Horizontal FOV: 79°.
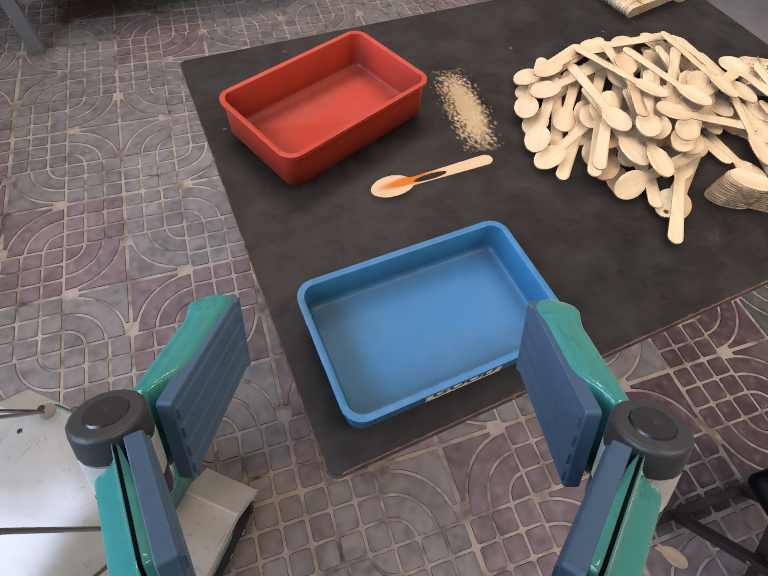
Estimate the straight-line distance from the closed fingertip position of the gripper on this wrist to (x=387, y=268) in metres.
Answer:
0.32

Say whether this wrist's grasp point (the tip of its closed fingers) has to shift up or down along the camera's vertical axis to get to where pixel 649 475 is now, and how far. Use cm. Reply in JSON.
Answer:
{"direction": "down", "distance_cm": 2.0}

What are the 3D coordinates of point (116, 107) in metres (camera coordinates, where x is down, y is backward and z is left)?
(-0.577, -1.495, 0.855)

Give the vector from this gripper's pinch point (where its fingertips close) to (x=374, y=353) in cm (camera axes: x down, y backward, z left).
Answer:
(4.4, -29.2, 0.8)

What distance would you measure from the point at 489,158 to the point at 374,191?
152mm

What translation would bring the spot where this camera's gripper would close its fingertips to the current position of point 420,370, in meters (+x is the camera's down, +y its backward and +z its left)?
(0.059, -0.286, -0.033)

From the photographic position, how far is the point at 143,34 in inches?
66.94

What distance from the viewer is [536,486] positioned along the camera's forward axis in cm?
97.6

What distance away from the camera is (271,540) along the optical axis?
0.90m

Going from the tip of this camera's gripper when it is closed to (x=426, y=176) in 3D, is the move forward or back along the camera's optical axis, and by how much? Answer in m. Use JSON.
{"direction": "forward", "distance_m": 0.413}

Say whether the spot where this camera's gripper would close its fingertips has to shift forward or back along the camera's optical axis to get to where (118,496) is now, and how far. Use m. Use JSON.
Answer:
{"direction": "back", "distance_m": 0.052}

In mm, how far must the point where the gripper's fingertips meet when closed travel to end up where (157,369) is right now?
59

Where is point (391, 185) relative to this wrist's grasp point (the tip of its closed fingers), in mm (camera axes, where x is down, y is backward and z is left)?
(-134, -402, -9)

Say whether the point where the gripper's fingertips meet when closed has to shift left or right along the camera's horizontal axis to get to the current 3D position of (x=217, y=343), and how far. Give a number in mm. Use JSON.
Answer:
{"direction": "left", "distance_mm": 42}

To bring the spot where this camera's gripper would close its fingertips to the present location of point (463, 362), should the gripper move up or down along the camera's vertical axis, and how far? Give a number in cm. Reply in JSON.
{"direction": "down", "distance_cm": 5.2}

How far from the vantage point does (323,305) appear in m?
0.45

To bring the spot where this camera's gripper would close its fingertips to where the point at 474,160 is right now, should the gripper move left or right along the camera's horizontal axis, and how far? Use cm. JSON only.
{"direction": "right", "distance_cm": 11.0}

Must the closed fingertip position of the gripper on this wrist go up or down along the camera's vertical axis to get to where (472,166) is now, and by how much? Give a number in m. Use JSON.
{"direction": "up", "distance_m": 0.162}
